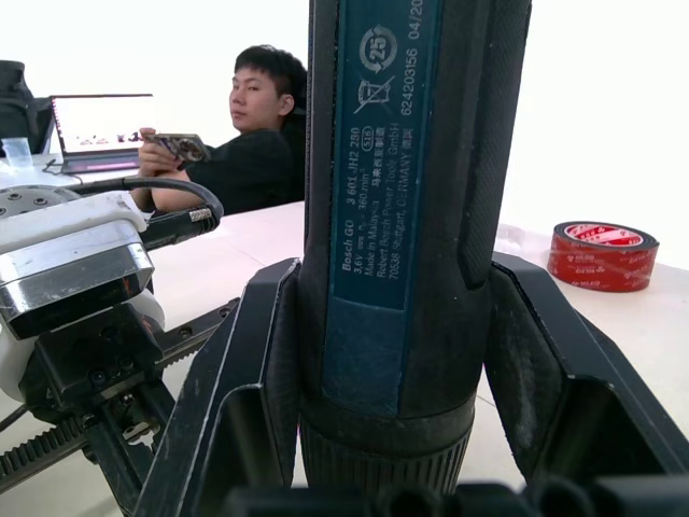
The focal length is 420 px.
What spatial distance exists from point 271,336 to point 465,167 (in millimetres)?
39

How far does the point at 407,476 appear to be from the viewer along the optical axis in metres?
0.08

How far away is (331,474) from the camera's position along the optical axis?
85 millimetres

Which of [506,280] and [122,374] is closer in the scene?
[506,280]

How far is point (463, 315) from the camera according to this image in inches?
2.76

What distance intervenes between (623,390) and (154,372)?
0.15 meters

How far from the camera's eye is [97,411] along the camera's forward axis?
146mm

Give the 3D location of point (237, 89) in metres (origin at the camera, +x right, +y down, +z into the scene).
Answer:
(-0.248, -0.381, 0.998)

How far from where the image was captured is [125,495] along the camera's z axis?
0.438 feet

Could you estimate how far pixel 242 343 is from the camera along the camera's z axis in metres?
0.06

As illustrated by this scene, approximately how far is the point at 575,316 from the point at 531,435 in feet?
0.07

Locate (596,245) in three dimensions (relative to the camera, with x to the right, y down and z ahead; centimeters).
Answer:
(30.0, -0.6, 48.9)

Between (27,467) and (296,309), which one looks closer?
(296,309)

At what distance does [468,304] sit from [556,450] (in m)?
0.03

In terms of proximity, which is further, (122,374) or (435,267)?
(122,374)

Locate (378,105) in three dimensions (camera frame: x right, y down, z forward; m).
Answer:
(0.005, -0.021, 0.062)

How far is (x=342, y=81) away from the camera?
6.3 cm

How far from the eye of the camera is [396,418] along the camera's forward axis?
76mm

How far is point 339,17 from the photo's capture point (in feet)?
0.20

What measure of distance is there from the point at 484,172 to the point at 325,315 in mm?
35

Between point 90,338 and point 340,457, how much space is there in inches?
4.33
